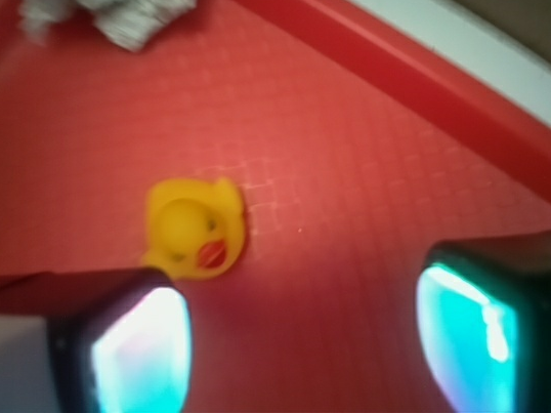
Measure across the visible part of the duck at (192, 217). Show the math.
Actual size ≈ 3.1 cm
Opposite edges: (192, 179), (194, 278)
Apparent size = √((194 − 192)² + (278 − 179)²) = 99 px
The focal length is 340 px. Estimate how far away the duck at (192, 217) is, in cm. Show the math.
Distance = focal length × actual size / apparent size = 340 × 3.1 / 99 = 10.6 cm
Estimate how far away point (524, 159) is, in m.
0.119
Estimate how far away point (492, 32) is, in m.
0.150
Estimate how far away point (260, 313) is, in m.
0.112
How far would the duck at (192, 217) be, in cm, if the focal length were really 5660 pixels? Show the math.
Distance = focal length × actual size / apparent size = 5660 × 3.1 / 99 = 177.2 cm
